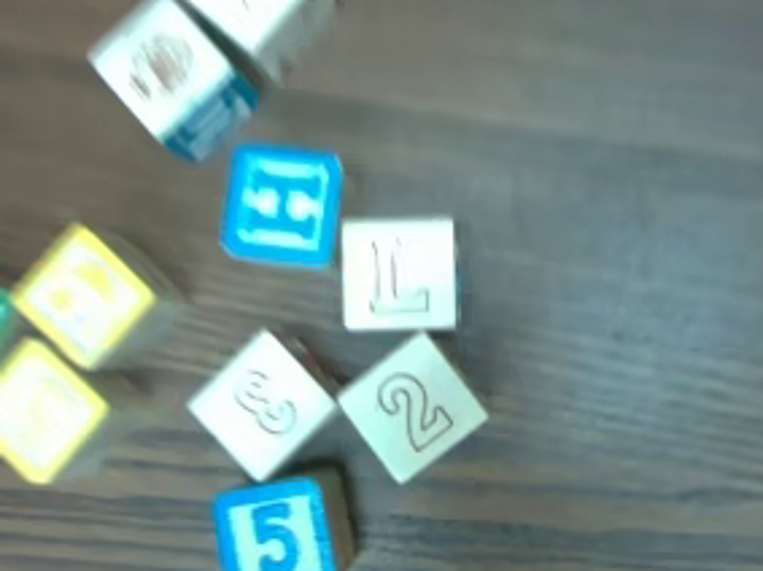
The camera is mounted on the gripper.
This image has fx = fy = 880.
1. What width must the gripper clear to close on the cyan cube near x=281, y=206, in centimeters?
3.1 cm
